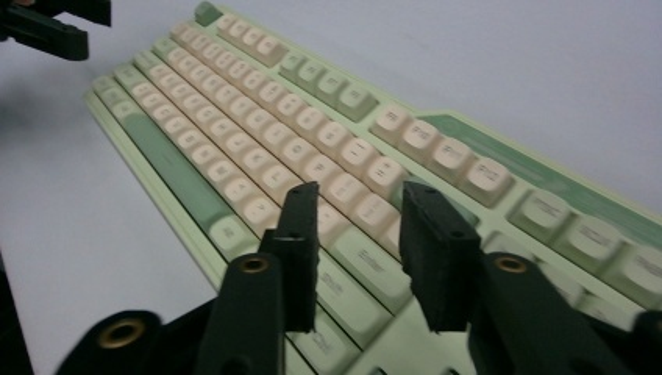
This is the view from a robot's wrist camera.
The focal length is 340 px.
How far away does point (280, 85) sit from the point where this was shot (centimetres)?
21.5 centimetres from the camera.
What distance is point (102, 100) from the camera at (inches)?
Depth: 10.1 inches.
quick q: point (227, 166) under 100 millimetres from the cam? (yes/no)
No.
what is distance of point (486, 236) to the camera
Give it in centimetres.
Roughly 14.7 centimetres from the viewpoint.
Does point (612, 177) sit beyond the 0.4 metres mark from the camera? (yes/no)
No.
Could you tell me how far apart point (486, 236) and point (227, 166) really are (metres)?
Looks like 0.138 metres.
